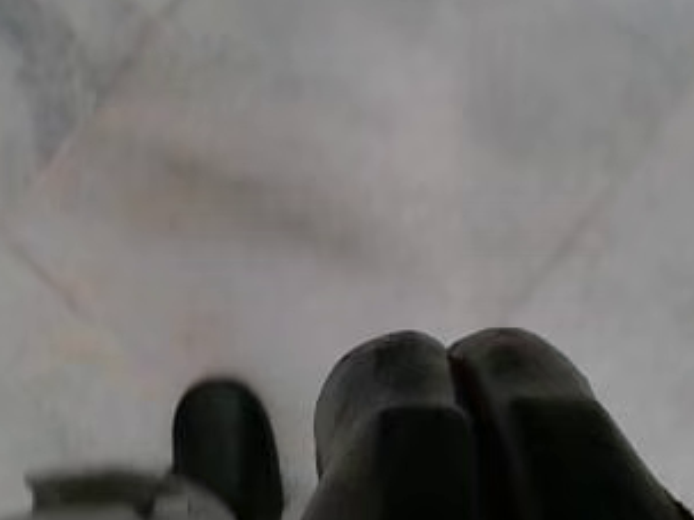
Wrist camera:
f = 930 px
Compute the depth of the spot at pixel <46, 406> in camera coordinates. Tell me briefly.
Looks like 659 millimetres.
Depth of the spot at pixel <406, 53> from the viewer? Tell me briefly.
Somewhere near 670 millimetres.
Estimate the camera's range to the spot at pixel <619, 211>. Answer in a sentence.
The depth is 670 millimetres.
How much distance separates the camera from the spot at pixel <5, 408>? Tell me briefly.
Close to 660 millimetres.
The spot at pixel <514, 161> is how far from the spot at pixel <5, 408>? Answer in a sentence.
The distance is about 408 millimetres.
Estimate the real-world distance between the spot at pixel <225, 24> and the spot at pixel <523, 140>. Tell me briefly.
About 230 millimetres apart.
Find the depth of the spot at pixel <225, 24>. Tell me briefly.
About 668 millimetres from the camera.
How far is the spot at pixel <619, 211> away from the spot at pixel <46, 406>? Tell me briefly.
Close to 435 millimetres.
